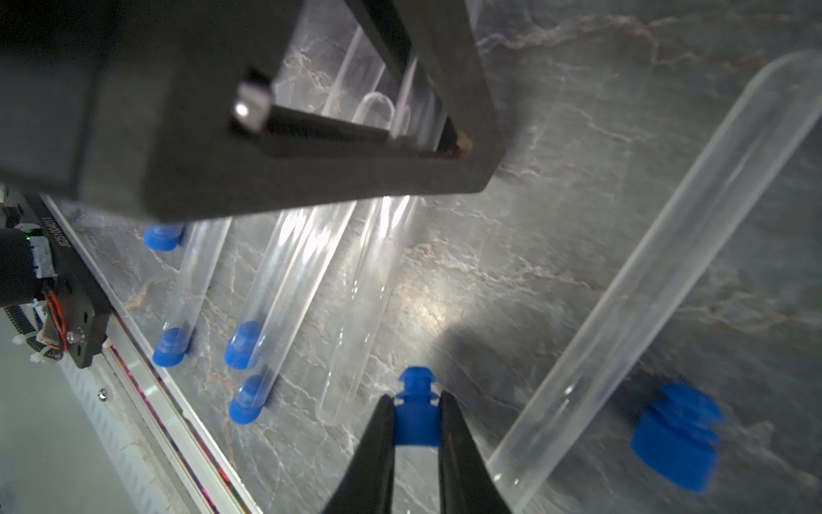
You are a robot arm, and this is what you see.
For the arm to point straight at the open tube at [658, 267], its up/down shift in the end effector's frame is 48 mm up.
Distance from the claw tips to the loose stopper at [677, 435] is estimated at 70 mm.
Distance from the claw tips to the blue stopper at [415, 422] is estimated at 13 mm.
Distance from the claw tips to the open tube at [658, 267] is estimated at 83 mm.
